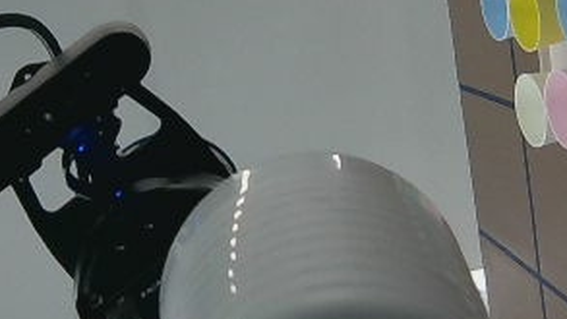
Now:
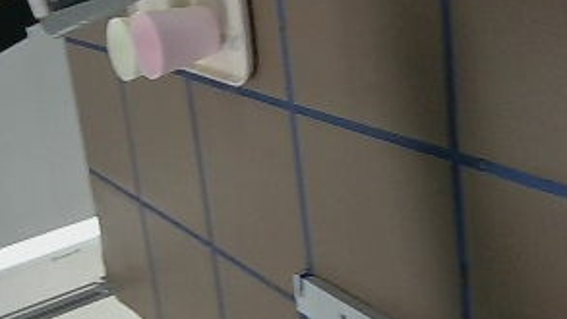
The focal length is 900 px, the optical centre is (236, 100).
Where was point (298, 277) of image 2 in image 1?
out of view
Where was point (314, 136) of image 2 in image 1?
out of view
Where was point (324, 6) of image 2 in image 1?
out of view
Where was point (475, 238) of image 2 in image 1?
out of view
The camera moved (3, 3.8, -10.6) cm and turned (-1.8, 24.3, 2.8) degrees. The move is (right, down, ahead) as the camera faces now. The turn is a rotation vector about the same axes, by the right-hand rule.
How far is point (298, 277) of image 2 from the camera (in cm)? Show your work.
In image 1: out of view, so can't triangulate
Estimated depth ~ 99.3 cm
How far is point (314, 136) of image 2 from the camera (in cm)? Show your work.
In image 1: out of view, so can't triangulate
Estimated depth ~ 90.0 cm
